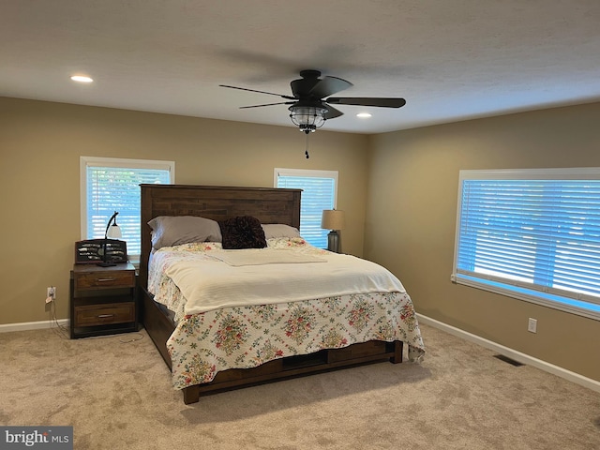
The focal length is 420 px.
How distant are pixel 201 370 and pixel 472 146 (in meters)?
3.43

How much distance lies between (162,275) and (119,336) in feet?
3.32

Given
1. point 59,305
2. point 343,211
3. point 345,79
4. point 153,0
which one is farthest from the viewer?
point 343,211

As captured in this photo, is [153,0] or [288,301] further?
[288,301]

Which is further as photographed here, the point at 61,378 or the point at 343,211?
the point at 343,211

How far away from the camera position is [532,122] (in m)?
3.82

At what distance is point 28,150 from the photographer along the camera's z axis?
4.12m

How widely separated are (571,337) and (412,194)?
2283 mm

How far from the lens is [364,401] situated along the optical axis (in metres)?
3.01

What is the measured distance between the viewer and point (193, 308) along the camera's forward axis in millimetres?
2822

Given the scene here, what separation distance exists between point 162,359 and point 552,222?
3.57 meters

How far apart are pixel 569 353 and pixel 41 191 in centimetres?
509

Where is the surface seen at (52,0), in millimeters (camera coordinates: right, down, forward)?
(-1049, -954, 1786)

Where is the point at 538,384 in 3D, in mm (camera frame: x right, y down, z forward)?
(1925, 1290, 3393)

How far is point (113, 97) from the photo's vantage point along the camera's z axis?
12.7ft

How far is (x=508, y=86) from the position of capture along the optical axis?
301 cm

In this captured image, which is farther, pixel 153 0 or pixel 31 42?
pixel 31 42

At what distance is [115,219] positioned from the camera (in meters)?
4.55

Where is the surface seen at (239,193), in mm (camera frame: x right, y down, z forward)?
(-714, -371, 4965)

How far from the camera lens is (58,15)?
1.95m

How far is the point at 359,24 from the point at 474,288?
3.27 m

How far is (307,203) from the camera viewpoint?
18.6 feet

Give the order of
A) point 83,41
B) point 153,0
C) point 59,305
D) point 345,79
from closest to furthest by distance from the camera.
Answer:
1. point 153,0
2. point 83,41
3. point 345,79
4. point 59,305
